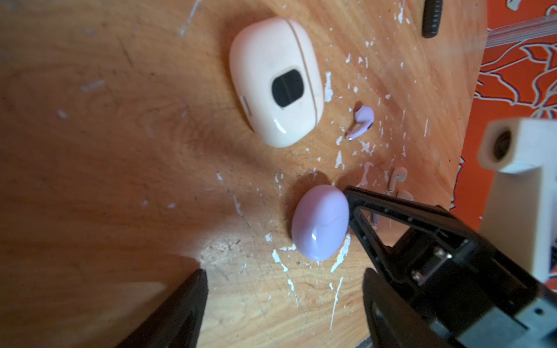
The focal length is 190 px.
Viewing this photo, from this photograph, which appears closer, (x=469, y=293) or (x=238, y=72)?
(x=238, y=72)

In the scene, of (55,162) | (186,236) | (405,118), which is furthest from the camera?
(405,118)

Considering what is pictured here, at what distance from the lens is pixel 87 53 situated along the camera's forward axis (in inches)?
2.47

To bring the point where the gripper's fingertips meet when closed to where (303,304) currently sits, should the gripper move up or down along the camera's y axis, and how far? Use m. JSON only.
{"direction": "down", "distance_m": 0.053}

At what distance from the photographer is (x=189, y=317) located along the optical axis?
0.08 meters

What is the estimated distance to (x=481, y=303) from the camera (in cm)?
10.7

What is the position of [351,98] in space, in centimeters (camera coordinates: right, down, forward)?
(5.7, -5.3, 16.2)

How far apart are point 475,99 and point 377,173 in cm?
68.7

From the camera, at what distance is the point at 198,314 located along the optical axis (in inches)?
3.41

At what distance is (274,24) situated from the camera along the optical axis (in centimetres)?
8.4

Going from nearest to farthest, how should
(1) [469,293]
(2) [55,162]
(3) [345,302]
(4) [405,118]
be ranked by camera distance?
(2) [55,162], (1) [469,293], (3) [345,302], (4) [405,118]

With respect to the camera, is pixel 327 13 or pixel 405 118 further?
pixel 405 118

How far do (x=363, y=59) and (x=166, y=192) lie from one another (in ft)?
0.57

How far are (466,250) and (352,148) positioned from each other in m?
0.10

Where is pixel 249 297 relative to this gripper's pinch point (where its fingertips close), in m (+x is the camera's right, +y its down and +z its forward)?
(-0.020, 0.024, 0.026)

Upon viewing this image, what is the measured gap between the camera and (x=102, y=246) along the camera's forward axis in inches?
2.81

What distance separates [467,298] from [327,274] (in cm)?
9.3

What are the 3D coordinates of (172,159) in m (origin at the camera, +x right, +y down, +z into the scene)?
(-0.047, -0.003, 0.083)

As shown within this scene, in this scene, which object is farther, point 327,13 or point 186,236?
point 327,13

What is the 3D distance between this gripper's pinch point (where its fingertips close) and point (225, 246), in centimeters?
3.4

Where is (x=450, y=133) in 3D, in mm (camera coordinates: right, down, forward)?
(375, -70, 437)

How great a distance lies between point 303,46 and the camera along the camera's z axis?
9.3 centimetres

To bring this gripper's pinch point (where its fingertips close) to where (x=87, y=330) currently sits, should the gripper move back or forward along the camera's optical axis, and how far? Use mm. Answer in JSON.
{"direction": "back", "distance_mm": 22}

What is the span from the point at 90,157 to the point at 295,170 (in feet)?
0.32

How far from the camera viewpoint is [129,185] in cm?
7.4

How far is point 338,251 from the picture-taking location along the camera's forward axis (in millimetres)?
181
